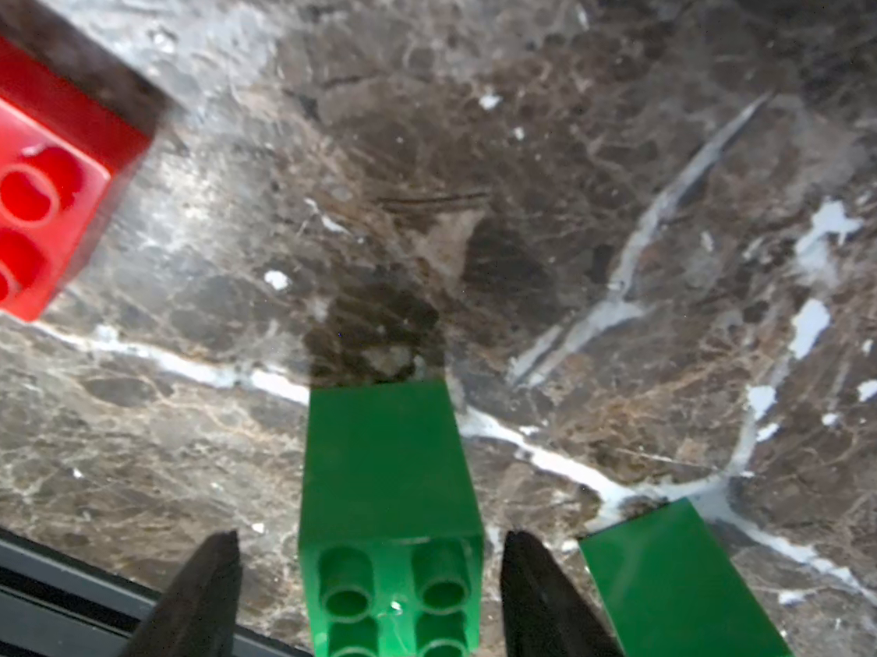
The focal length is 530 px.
what's the in-plane offset to the studs-up green brick located at x=391, y=524 from the tool tip's line
Give it in cm. -> right: 0.4, up: 1.1
